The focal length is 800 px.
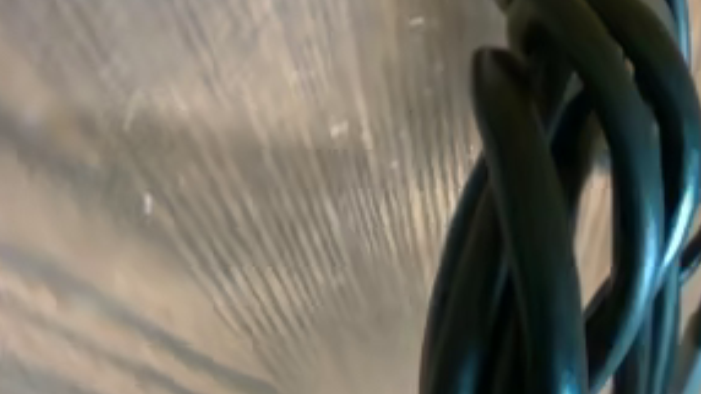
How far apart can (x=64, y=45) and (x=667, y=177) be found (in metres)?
0.094

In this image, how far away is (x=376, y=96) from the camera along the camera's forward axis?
17.8cm

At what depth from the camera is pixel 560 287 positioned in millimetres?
74

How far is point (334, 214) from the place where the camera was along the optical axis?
0.654 feet

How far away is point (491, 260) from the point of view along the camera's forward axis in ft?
0.262

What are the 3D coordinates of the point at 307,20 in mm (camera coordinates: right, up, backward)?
(-7, 33, -154)

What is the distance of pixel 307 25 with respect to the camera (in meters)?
0.154

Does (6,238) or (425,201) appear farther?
(425,201)

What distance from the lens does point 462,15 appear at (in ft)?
0.576

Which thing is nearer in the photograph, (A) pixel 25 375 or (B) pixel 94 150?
(B) pixel 94 150

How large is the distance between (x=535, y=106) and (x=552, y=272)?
0.019 meters

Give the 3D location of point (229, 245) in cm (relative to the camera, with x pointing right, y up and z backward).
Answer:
(-2.6, -1.1, -18.6)

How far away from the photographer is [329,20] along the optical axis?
156 millimetres

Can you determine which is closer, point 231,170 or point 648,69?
point 648,69

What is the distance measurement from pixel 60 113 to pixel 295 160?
0.171 feet

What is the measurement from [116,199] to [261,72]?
36mm

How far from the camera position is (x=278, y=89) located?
162 millimetres
